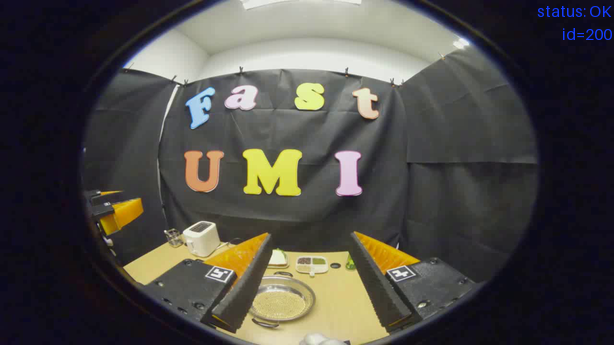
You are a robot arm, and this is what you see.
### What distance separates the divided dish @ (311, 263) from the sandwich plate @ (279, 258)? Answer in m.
about 0.172 metres

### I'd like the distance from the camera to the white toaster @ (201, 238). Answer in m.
about 0.588 metres

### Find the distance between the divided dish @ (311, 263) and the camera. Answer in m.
about 0.677 metres

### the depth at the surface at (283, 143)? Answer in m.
about 0.936 metres

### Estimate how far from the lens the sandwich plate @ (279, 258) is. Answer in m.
about 0.676 metres

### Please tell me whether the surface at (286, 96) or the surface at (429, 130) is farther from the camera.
the surface at (286, 96)

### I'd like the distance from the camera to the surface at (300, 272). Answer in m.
about 0.607 metres

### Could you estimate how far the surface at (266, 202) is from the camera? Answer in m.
about 0.925 metres

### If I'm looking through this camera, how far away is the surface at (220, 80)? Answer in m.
about 0.827 metres

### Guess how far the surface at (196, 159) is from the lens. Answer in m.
about 0.815 metres

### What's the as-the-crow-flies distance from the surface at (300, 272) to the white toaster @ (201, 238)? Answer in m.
about 0.533 metres

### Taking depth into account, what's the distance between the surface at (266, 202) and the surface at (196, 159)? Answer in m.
about 0.577 metres

